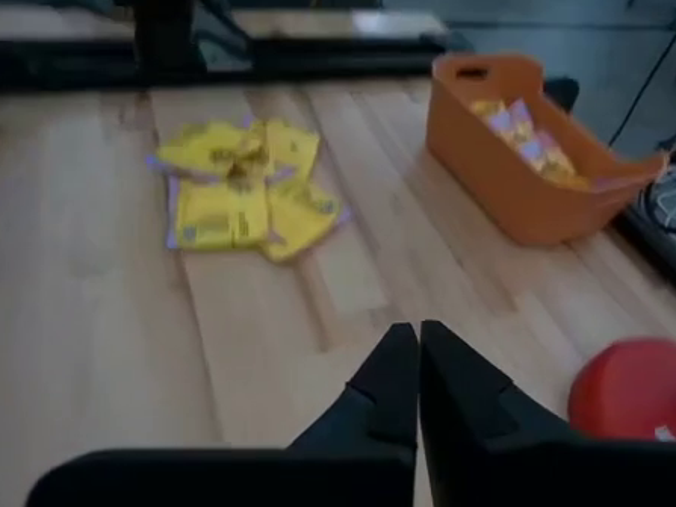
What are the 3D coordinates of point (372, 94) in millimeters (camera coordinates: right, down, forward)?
(40, -182, 562)

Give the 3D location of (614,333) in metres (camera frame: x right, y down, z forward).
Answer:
(0.215, 0.062, 0.369)

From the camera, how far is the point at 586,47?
3000 millimetres

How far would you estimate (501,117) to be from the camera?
46.8cm

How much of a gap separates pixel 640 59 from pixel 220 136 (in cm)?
343.8

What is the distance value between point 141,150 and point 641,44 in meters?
3.750

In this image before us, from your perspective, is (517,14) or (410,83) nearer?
(410,83)

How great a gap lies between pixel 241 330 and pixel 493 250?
22.2cm

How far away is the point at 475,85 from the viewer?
503mm

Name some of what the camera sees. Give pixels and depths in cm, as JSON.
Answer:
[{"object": "yellow candy packets", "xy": [239, 186], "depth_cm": 40.3}]

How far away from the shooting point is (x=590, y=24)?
3.299 m

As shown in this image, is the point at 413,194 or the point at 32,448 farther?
the point at 413,194

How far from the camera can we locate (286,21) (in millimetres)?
650

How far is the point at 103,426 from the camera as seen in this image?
273 mm

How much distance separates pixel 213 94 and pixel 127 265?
238 mm

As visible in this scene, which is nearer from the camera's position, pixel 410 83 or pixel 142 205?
pixel 142 205

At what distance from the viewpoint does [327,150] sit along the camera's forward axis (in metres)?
0.474

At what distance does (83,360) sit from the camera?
0.972 feet
